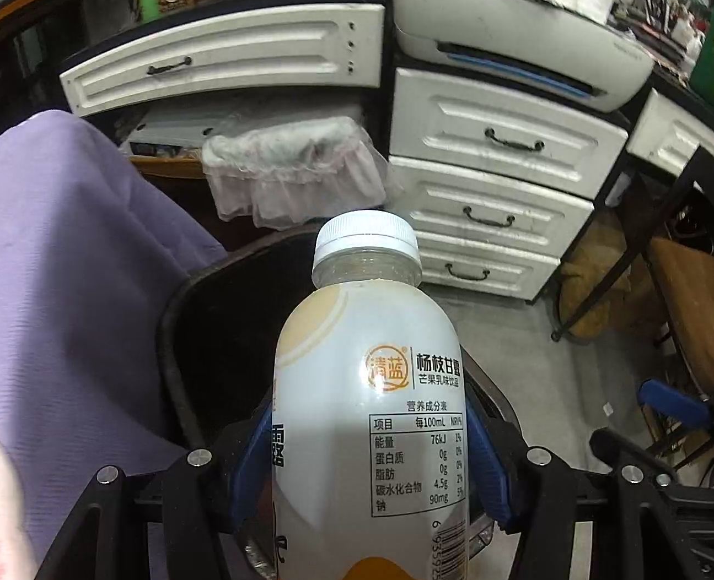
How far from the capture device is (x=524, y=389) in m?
0.752

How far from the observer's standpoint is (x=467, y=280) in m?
0.784

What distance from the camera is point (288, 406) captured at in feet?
0.284

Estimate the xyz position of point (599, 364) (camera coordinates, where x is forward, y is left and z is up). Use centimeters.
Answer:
(78.0, -70.0, -21.0)

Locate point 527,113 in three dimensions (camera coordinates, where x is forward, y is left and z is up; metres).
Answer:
(0.447, -0.273, 0.292)

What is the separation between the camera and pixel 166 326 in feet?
0.812

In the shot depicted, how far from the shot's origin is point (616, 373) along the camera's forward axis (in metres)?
0.762

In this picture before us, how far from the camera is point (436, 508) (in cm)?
6.9

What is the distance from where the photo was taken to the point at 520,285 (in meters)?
0.783

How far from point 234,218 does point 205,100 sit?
1.144 ft

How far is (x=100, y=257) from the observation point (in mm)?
134

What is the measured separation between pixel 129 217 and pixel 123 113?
830 mm

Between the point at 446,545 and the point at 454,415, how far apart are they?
0.037 metres

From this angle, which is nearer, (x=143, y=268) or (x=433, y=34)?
(x=143, y=268)

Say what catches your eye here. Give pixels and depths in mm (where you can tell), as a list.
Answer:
- dark trash bin [193,332]: 285 mm
- purple flowered cloth [39,321]
- dark rack [701,321]

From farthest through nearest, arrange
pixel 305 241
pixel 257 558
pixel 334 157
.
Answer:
pixel 334 157 → pixel 305 241 → pixel 257 558

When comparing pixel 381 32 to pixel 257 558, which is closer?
pixel 257 558

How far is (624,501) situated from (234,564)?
0.658ft
